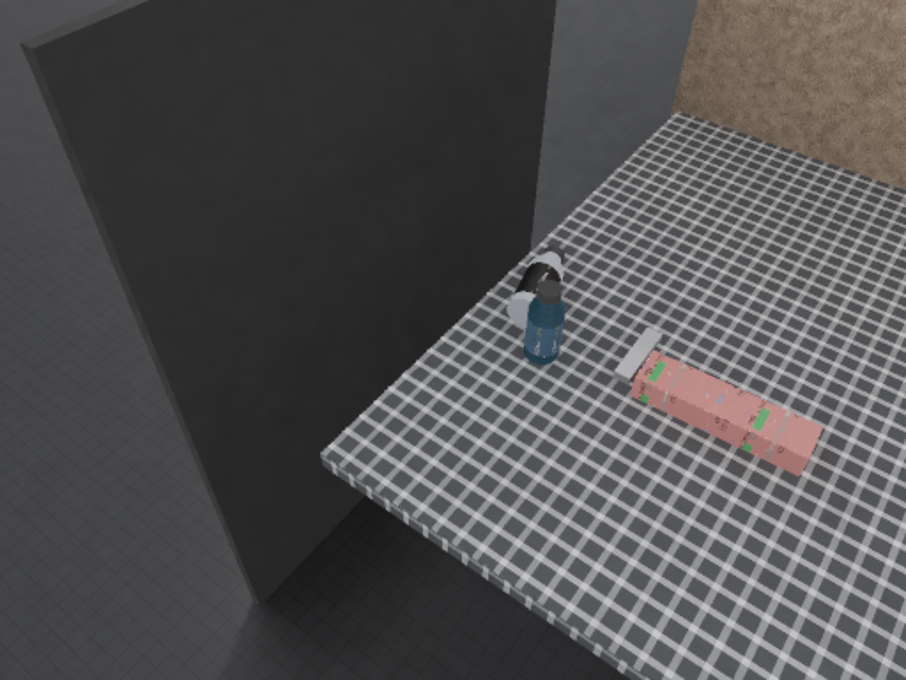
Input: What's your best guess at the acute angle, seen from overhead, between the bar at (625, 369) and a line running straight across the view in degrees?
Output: 55°
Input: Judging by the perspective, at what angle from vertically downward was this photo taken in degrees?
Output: 43°
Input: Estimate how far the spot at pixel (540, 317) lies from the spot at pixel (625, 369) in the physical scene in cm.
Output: 13.2 cm
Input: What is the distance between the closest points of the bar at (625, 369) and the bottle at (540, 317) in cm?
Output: 7.4 cm
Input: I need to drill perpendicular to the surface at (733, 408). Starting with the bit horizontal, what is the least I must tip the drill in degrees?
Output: 90°
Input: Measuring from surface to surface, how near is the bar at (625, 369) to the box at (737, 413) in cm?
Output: 0.8 cm
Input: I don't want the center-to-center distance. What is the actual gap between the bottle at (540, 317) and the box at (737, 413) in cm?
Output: 10.4 cm
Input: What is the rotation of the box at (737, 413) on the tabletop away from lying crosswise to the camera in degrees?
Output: 34°
